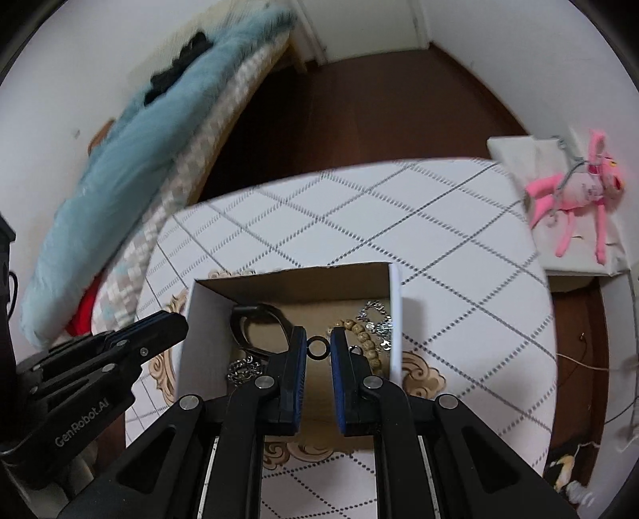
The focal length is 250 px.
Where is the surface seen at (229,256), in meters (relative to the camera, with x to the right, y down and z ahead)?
(-0.112, -0.019, 0.298)

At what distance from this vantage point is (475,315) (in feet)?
0.584

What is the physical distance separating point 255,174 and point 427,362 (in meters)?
1.101

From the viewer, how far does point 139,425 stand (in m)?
0.246

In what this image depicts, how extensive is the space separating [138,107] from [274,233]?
1.776 meters

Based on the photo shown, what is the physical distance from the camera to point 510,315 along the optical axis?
0.165m

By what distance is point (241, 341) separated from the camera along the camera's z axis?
8.95 inches

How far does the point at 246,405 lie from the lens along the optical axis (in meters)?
0.067

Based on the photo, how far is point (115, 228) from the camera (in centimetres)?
35.9

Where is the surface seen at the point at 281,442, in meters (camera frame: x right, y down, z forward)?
(-0.034, 0.162, 0.189)

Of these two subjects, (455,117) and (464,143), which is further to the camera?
(455,117)

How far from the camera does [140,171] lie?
376mm

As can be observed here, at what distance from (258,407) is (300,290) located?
13.9cm

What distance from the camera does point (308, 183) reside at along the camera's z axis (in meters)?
0.301

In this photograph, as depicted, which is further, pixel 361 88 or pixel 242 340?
pixel 361 88

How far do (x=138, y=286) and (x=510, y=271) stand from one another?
0.565m

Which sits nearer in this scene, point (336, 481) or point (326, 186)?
point (336, 481)

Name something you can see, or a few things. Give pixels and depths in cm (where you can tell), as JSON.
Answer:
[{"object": "black ring", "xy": [318, 348]}, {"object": "pink plush toy", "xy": [574, 191]}, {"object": "table", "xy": [399, 223], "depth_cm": 23.7}, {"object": "small chain", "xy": [241, 369]}, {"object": "open cardboard box", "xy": [293, 279], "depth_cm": 18.6}, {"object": "wooden bead bracelet", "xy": [360, 333]}]
